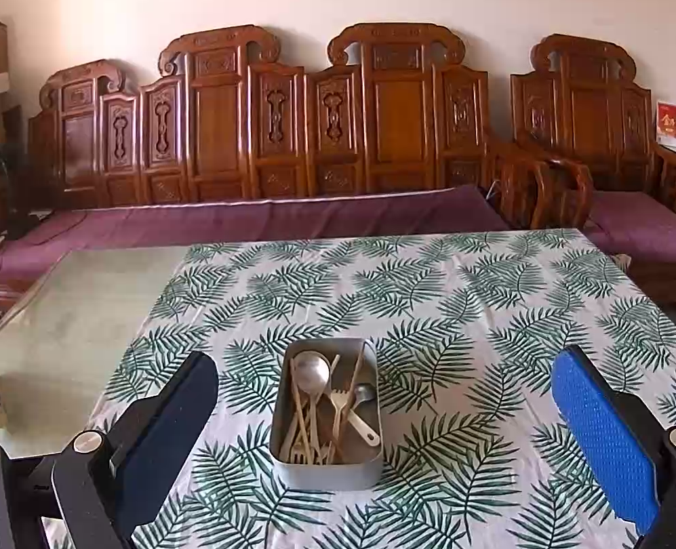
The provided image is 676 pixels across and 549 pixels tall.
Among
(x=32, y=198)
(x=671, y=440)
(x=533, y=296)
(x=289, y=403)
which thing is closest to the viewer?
(x=671, y=440)

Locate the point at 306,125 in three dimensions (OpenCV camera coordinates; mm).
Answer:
(-124, -551, 1486)

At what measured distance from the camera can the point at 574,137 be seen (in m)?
1.42

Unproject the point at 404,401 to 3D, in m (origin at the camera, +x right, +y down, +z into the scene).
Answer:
(0.084, 0.169, 0.530)

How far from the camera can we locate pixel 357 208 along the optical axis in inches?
54.97

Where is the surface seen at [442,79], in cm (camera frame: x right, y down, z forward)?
(38.0, -72.6, 140.0)

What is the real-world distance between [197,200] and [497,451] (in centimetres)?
146.0

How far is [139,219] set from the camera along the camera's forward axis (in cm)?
144.4

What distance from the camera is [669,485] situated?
0.05 meters

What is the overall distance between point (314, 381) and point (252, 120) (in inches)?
48.89

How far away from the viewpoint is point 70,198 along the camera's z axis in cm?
161.3

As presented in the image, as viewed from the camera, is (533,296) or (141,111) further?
(141,111)

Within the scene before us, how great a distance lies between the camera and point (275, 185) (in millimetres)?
1554

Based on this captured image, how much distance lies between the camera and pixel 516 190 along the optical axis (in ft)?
3.83

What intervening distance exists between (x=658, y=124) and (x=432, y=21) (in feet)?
3.67

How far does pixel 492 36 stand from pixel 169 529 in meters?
1.74

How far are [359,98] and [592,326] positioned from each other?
117.6 cm

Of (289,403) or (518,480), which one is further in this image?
(289,403)

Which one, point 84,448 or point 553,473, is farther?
point 553,473

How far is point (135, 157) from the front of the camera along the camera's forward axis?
1.55 metres

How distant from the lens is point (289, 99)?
57.66 inches

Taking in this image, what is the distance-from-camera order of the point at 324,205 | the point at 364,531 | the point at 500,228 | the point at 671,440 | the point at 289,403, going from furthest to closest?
the point at 324,205, the point at 500,228, the point at 289,403, the point at 364,531, the point at 671,440

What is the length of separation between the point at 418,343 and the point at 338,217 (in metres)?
0.78
